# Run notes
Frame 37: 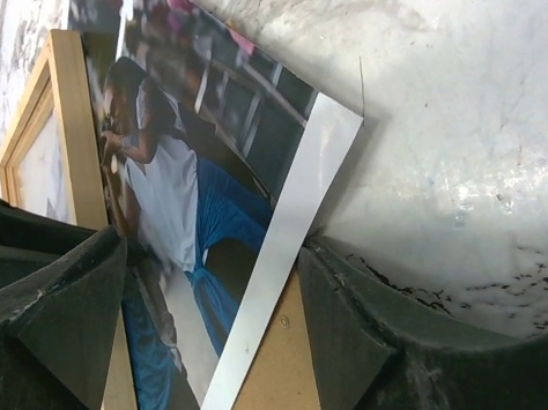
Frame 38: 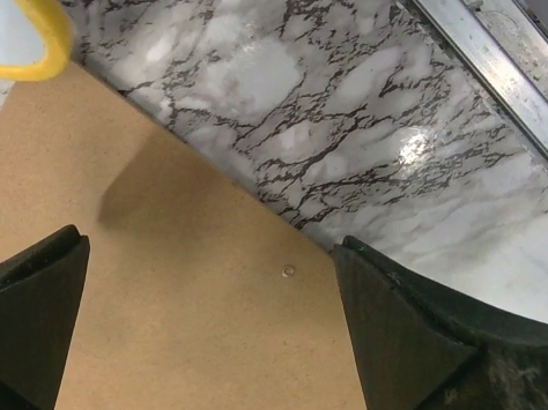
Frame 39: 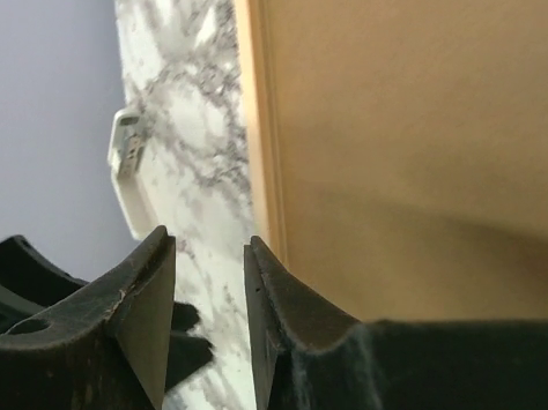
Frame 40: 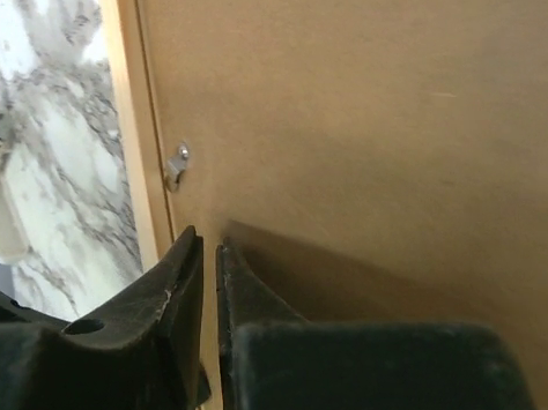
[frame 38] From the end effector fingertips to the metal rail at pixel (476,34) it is 10 cm.
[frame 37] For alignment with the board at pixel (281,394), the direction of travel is right.
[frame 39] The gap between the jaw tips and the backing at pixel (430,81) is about 9 cm.
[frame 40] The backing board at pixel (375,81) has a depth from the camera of 10 cm.
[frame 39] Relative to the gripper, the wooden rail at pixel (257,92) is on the right.
